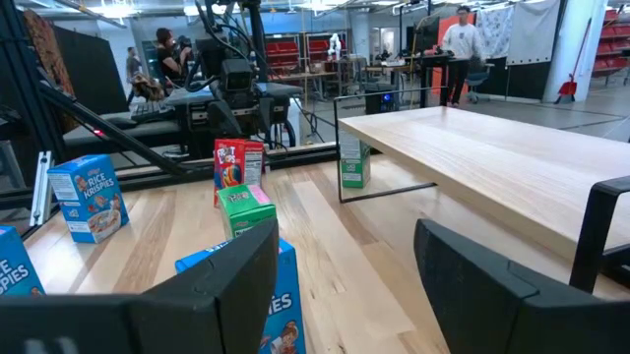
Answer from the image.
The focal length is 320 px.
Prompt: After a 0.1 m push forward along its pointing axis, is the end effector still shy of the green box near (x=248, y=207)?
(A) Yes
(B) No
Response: (A) Yes

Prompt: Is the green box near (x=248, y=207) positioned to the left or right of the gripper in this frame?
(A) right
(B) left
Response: (B) left

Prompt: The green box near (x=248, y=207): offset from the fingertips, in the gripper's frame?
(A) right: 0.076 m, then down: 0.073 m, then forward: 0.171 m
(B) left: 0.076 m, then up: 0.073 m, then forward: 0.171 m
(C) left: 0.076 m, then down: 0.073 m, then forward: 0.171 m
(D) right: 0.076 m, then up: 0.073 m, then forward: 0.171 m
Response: (C) left: 0.076 m, then down: 0.073 m, then forward: 0.171 m

